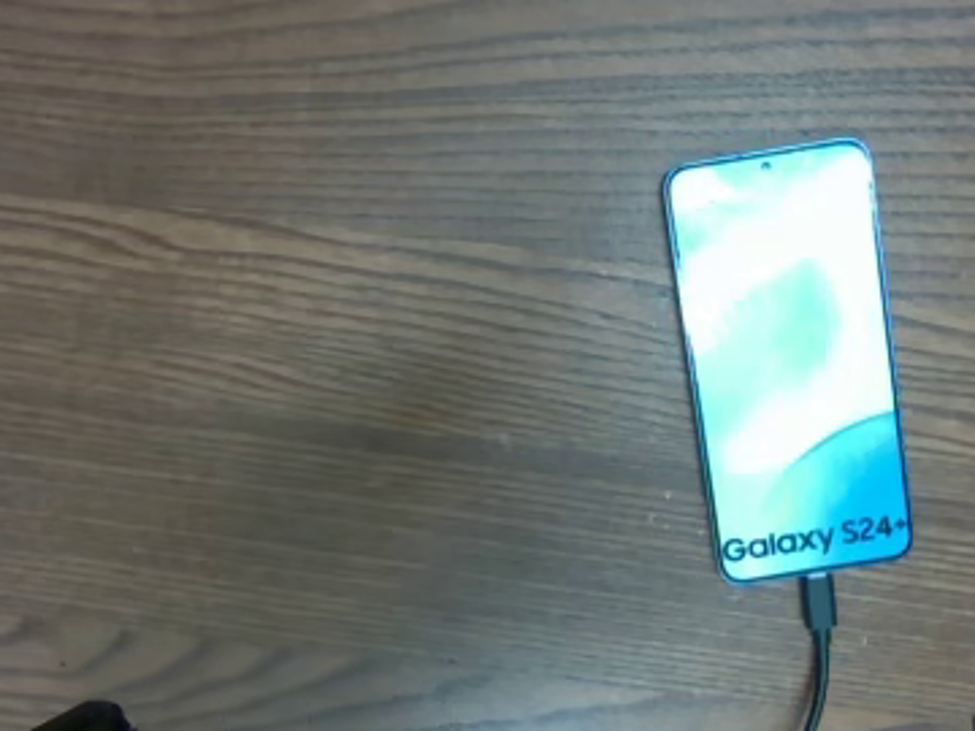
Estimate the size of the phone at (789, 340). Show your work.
True size ≈ 15.7 cm
Endpoints: (764, 152), (820, 571)
Apparent size = √((820 - 764)² + (571 - 152)²) = 423 px
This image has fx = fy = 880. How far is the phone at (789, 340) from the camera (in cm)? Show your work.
Distance from the camera = focal length × true size / apparent size = 880 × 15.7 / 423 = 32.7 cm
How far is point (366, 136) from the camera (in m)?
0.32
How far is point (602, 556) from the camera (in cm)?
34.3
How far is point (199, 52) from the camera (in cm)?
31.9
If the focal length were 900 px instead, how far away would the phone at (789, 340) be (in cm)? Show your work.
Distance from the camera = focal length × true size / apparent size = 900 × 15.7 / 423 = 33.4 cm
